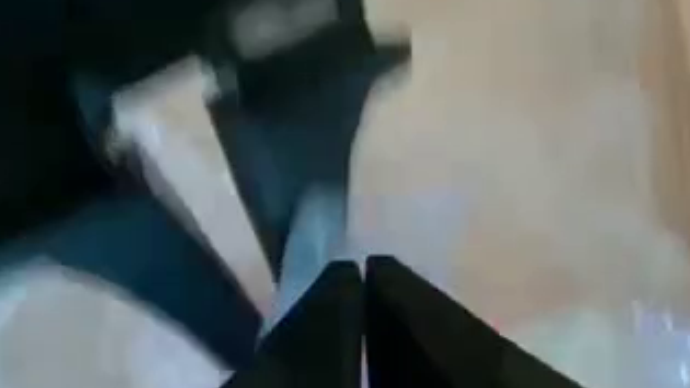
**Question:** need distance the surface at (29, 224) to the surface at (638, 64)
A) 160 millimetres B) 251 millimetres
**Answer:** B

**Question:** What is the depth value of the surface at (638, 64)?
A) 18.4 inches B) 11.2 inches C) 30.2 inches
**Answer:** B

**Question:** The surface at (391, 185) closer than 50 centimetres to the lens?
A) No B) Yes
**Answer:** B

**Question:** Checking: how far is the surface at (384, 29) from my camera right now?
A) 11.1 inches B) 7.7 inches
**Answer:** A

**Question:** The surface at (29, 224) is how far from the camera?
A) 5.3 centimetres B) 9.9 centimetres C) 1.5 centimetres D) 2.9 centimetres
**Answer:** B

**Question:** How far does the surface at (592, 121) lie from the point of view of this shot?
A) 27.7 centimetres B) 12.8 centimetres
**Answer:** A

